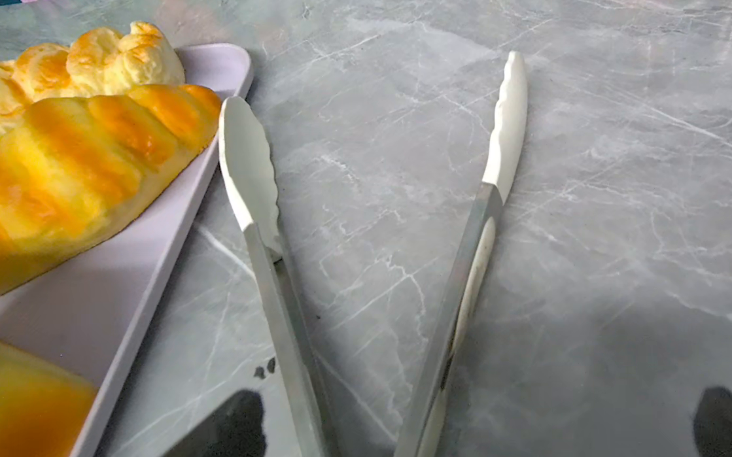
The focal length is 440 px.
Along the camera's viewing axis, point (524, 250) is 192 millimeters out.
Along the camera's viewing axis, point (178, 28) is 388 millimeters out.
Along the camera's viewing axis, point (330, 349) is 200 millimeters out.
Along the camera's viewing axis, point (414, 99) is 266 millimeters out.
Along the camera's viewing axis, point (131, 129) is 257 millimeters out.
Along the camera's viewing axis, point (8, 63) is 320 millimeters out.
